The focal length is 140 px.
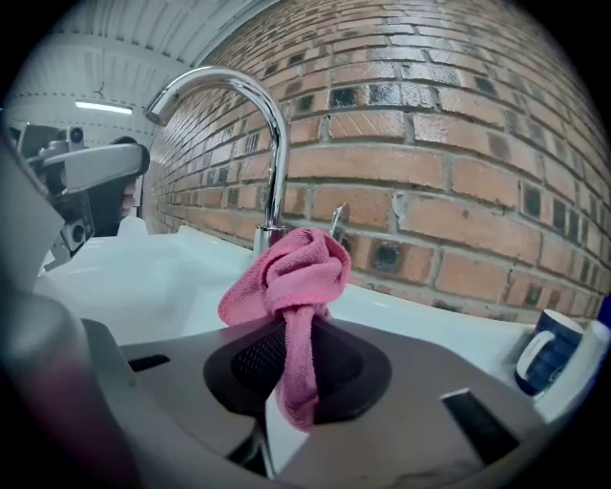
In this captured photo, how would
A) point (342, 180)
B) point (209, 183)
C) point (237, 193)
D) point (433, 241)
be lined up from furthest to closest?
point (209, 183) → point (237, 193) → point (342, 180) → point (433, 241)

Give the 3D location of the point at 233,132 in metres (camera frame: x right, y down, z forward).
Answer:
(-0.180, -0.294, 0.309)

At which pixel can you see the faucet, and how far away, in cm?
[279, 154], 14.6 cm

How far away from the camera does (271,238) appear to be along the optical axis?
16.7 centimetres

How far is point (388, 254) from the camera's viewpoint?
0.559 ft

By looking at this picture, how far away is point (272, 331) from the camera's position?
7.6cm

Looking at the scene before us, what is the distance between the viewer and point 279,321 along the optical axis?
89 millimetres

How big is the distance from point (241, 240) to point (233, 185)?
13.3cm

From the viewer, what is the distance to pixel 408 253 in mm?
157

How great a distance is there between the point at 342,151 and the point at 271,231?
156mm

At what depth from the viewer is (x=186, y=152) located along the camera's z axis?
49.5cm

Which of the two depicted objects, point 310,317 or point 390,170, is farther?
point 390,170

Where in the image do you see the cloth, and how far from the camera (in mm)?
(291, 277), 97 mm

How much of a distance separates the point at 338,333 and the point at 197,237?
1.601 ft

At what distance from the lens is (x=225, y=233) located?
1.121ft

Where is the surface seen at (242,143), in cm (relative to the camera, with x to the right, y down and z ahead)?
(-13.8, -23.5, 29.1)

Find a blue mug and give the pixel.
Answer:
[540, 358]

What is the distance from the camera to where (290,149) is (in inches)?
9.04

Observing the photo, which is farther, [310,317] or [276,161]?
[276,161]

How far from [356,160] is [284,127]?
10.7 cm
